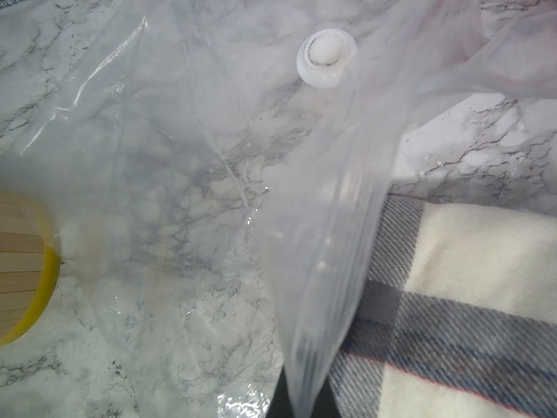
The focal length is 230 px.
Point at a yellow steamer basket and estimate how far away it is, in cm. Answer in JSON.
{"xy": [26, 263], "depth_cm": 22.7}
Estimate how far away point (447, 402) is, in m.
0.113
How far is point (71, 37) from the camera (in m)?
0.313
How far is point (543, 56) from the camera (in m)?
0.203
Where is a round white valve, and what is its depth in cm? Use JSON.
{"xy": [328, 48], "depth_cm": 22.6}
